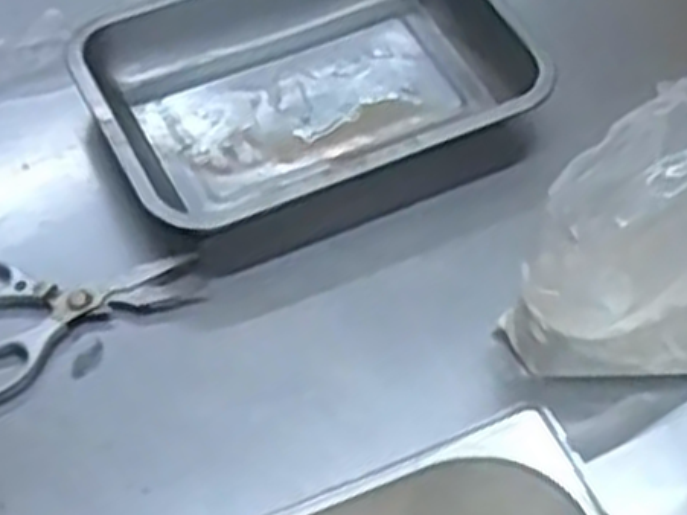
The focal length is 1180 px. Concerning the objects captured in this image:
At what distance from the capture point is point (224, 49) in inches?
35.19

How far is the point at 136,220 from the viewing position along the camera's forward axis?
0.783 meters

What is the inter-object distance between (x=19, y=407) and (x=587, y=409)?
353 mm

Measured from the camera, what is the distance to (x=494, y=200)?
32.76 inches

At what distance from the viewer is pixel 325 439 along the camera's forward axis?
73.1 cm

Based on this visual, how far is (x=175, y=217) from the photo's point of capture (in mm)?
766

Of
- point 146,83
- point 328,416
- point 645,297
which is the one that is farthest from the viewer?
point 146,83

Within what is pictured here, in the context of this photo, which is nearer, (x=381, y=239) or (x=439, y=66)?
(x=381, y=239)

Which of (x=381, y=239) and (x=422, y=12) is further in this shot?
(x=422, y=12)

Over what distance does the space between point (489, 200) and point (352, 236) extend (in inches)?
4.02

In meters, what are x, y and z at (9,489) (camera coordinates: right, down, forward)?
(-0.195, 0.136, 0.697)

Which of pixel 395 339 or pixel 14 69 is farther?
pixel 14 69

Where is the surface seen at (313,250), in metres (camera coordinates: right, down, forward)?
(-0.021, -0.005, 0.807)

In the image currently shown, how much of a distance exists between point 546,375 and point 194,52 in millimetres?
358

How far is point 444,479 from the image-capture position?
0.557 metres

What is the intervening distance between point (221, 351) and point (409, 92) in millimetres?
263

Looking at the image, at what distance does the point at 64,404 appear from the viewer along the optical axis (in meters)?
0.731

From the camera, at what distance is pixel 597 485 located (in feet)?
2.351

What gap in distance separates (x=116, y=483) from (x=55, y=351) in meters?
0.097

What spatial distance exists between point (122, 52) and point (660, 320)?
16.70 inches

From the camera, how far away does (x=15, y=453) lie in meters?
0.709

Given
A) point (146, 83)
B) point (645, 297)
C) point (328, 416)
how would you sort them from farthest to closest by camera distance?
point (146, 83)
point (328, 416)
point (645, 297)

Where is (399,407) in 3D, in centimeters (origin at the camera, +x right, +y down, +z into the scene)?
(3.6, 9.5, 74.5)
